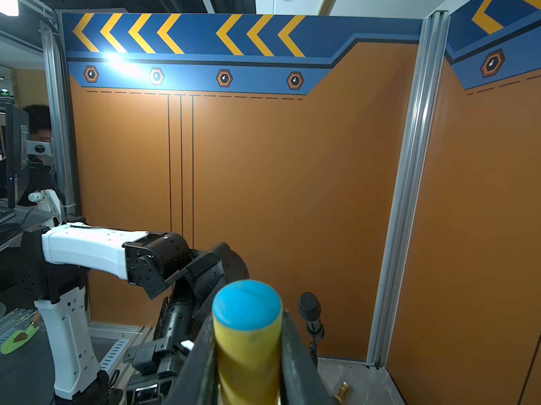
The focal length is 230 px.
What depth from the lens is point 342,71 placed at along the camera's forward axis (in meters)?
0.625

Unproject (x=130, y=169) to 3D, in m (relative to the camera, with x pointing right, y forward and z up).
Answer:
(-0.438, 0.667, 0.096)

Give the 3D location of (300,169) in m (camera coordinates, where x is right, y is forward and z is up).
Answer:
(0.083, 0.679, 0.091)

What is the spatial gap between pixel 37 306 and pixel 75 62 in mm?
606

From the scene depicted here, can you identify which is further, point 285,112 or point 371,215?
point 371,215

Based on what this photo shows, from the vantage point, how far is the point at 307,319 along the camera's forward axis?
48.2 centimetres

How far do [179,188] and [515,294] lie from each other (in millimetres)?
760

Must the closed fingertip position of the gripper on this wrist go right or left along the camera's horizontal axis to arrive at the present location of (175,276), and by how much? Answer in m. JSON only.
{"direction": "left", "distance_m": 0.123}

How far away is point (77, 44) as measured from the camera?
584 mm

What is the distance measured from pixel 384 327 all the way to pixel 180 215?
0.727 m

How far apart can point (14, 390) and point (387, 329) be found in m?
1.051

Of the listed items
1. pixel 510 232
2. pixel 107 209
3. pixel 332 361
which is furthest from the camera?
pixel 332 361

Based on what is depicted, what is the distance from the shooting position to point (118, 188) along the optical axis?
67.8 centimetres

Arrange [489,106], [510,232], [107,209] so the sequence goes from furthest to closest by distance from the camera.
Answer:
1. [107,209]
2. [489,106]
3. [510,232]

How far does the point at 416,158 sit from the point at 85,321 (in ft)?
2.851

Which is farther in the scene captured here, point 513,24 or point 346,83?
point 346,83

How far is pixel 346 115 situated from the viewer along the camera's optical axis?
0.651 m

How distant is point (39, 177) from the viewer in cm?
65.3

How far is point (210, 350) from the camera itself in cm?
7.5

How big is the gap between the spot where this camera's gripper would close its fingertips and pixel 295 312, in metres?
0.748

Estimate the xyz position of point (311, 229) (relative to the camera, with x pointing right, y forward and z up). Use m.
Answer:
(0.123, 0.718, -0.076)

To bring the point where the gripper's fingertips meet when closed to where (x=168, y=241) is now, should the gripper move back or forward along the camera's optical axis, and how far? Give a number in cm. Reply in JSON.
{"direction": "forward", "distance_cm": 24.9}

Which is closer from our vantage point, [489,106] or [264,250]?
[489,106]

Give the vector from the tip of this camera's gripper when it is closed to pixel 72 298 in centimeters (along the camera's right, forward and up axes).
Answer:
(-37.3, 31.0, -12.4)

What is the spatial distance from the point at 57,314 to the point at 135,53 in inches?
24.42

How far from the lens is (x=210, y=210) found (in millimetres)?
700

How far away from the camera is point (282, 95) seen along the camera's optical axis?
0.633m
